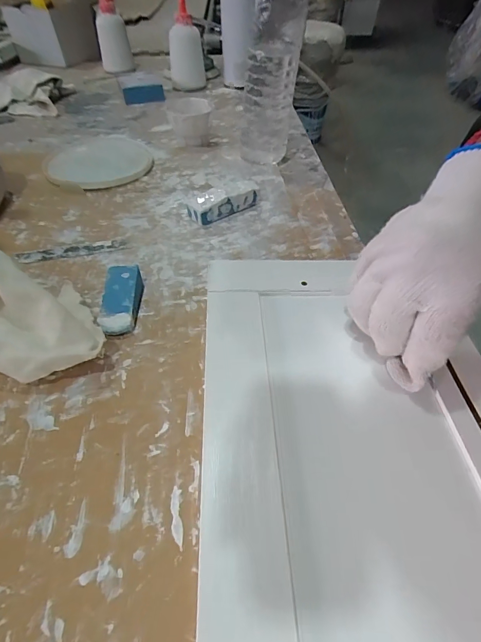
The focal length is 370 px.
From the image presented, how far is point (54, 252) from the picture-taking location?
1.085 feet

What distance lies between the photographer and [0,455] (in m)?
0.20

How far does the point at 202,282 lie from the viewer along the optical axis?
0.994 ft

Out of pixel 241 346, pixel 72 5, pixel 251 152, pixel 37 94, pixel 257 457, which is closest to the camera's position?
pixel 257 457

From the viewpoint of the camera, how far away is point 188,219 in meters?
0.37

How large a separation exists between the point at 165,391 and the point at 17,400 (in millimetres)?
90

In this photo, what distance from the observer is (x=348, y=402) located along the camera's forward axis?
218 mm

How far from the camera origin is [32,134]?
0.55m

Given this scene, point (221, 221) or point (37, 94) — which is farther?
point (37, 94)

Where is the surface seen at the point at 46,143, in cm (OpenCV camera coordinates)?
(-26.9, -24.6, 51.4)

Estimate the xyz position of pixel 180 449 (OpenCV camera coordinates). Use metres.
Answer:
(-0.034, 0.072, 0.206)

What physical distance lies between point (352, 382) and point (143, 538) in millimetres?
142

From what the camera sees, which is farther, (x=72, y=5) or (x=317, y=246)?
(x=72, y=5)

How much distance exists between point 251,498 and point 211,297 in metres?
0.14

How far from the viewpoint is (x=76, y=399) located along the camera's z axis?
0.747 ft

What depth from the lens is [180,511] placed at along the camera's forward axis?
184 mm

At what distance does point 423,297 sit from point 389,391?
63 mm

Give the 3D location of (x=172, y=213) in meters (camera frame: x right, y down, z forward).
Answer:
(-0.069, -0.109, 0.374)

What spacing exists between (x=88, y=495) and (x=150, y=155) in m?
0.41

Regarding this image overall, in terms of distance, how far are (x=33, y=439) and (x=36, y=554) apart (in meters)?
0.06

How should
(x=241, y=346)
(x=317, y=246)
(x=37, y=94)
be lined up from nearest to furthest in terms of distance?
(x=241, y=346) → (x=317, y=246) → (x=37, y=94)

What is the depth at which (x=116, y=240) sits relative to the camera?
34.2 cm

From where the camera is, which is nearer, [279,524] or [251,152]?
[279,524]
